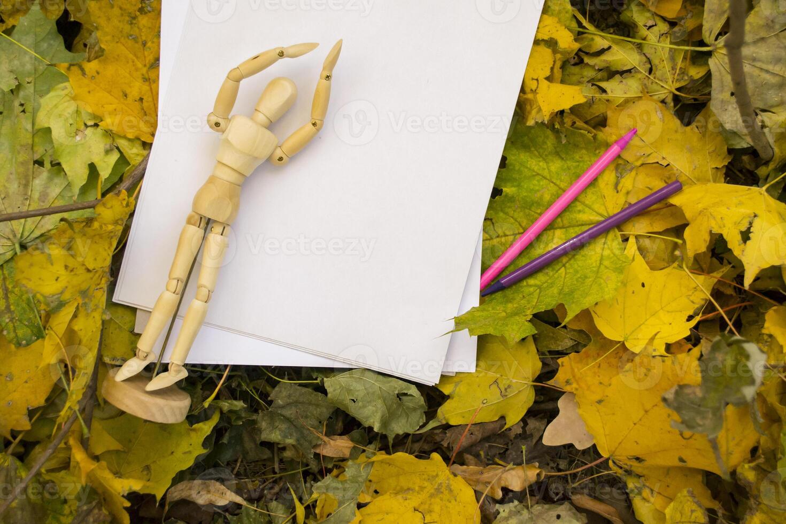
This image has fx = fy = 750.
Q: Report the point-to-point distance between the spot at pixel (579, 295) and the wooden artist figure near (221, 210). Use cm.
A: 23.5
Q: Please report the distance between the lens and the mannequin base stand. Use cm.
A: 45.7
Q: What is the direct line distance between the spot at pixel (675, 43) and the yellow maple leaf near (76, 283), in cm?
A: 42.4
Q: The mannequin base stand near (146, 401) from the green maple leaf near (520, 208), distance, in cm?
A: 27.3
